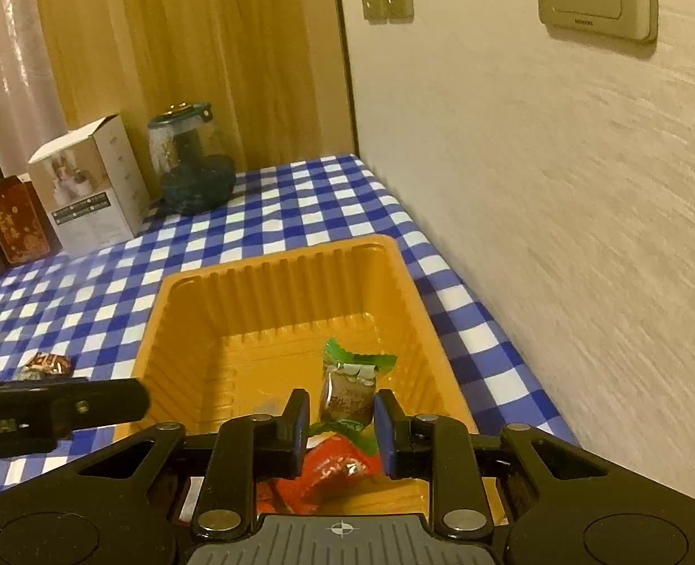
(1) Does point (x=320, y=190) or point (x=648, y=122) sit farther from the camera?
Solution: point (x=320, y=190)
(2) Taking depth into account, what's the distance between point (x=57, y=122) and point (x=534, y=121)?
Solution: 73.3 cm
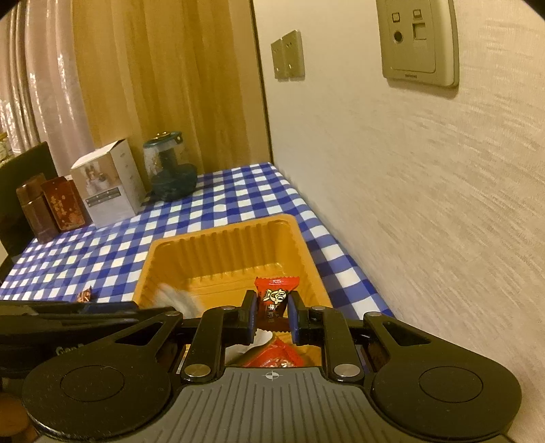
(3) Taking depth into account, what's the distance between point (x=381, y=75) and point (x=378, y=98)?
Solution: 2.5 cm
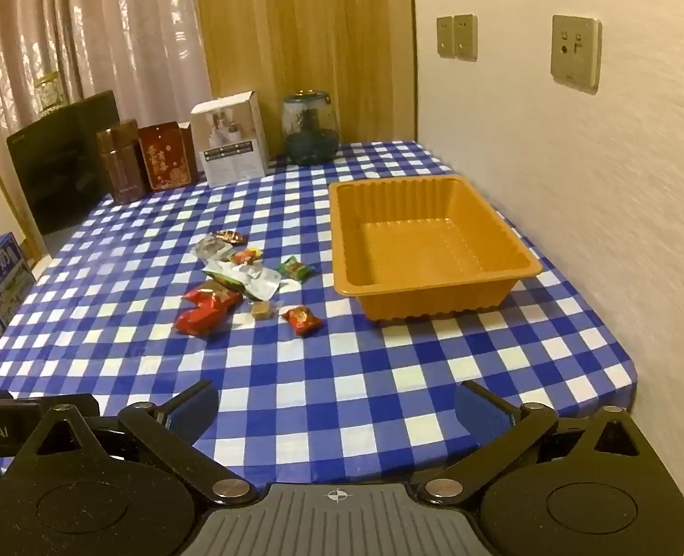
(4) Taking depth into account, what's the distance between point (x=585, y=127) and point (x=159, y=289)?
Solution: 59.7 cm
